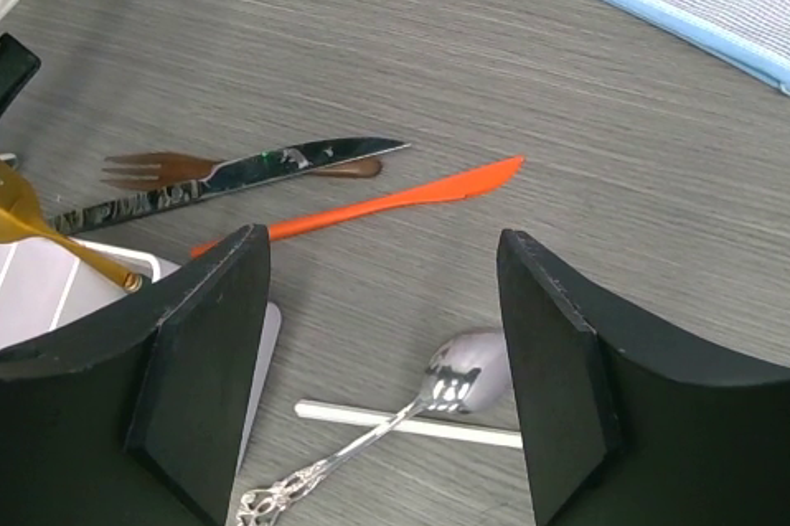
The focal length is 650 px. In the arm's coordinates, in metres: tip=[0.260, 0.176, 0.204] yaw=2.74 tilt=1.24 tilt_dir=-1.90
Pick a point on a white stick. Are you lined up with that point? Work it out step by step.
White stick: at (307, 408)
Where the gripper would land if it went straight down: (459, 334)
Gap right in the image: about -0.075 m
Gap up in the image: about -0.035 m
Image right, in the arm's axes = (cos(yaw), sin(yaw)) = (cos(2.74), sin(2.74)) = (-0.920, 0.391)
Image up, in the arm's axes = (-sin(yaw), cos(yaw)) = (-0.391, -0.920)
Move = gap right * image right + gap up * image up = -0.075 * (-0.920, 0.391) + (-0.035) * (-0.391, -0.920) = (0.083, 0.003) m
New position = tip + move = (0.260, 0.176) + (0.083, 0.003) = (0.343, 0.179) m
Length of the move = sqrt(0.083^2 + 0.003^2) = 0.083 m
Lined up (within 0.02 m)? 0.083 >= 0.02, so no
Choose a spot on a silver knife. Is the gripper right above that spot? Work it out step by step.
Silver knife: at (292, 160)
Where the gripper would land if it went straight down: (459, 334)
Gap right in the image: about -0.087 m
Gap up in the image: about 0.092 m
Image right, in the arm's axes = (cos(yaw), sin(yaw)) = (cos(2.74), sin(2.74)) = (-0.920, 0.391)
Image up, in the arm's axes = (-sin(yaw), cos(yaw)) = (-0.391, -0.920)
Move = gap right * image right + gap up * image up = -0.087 * (-0.920, 0.391) + 0.092 * (-0.391, -0.920) = (0.044, -0.119) m
New position = tip + move = (0.260, 0.176) + (0.044, -0.119) = (0.304, 0.057) m
Length of the move = sqrt(0.044^2 + (-0.119)^2) = 0.127 m
Lined up (within 0.02 m)? 0.127 >= 0.02, so no
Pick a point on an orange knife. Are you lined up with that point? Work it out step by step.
Orange knife: at (490, 177)
Where the gripper would land if it went straight down: (459, 334)
Gap right in the image: about 0.019 m
Gap up in the image: about 0.081 m
Image right, in the arm's axes = (cos(yaw), sin(yaw)) = (cos(2.74), sin(2.74)) = (-0.920, 0.391)
Image up, in the arm's axes = (-sin(yaw), cos(yaw)) = (-0.391, -0.920)
Move = gap right * image right + gap up * image up = 0.019 * (-0.920, 0.391) + 0.081 * (-0.391, -0.920) = (-0.049, -0.067) m
New position = tip + move = (0.260, 0.176) + (-0.049, -0.067) = (0.211, 0.109) m
Length of the move = sqrt((-0.049)^2 + (-0.067)^2) = 0.083 m
Lined up (within 0.02 m)? 0.083 >= 0.02, so no
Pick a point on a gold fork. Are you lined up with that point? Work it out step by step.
Gold fork: at (10, 216)
Where the gripper would land if it went straight down: (459, 334)
Gap right in the image: about -0.133 m
Gap up in the image: about 0.023 m
Image right, in the arm's axes = (cos(yaw), sin(yaw)) = (cos(2.74), sin(2.74)) = (-0.920, 0.391)
Image up, in the arm's axes = (-sin(yaw), cos(yaw)) = (-0.391, -0.920)
Move = gap right * image right + gap up * image up = -0.133 * (-0.920, 0.391) + 0.023 * (-0.391, -0.920) = (0.113, -0.073) m
New position = tip + move = (0.260, 0.176) + (0.113, -0.073) = (0.373, 0.103) m
Length of the move = sqrt(0.113^2 + (-0.073)^2) = 0.135 m
Lined up (within 0.02 m)? 0.135 >= 0.02, so no
